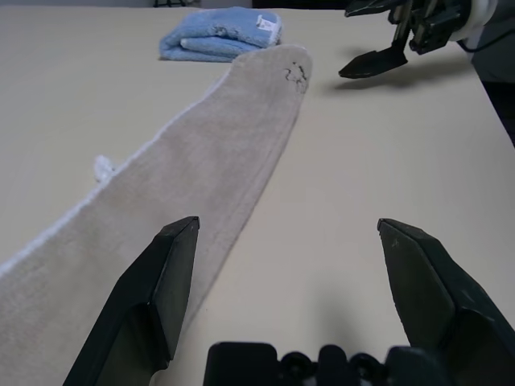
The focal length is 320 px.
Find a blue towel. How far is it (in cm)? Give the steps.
Location: (210, 35)
Endpoints: (168, 34), (280, 34)
Size in pixels = 280 - 168 = 112 px
True size ≈ 17.0 cm
Depth = focal length * true size / size in pixels = 320 * 17.0 / 112 = 48.6 cm
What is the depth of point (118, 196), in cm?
23.6
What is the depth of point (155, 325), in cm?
7.8
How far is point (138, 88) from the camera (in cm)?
40.7
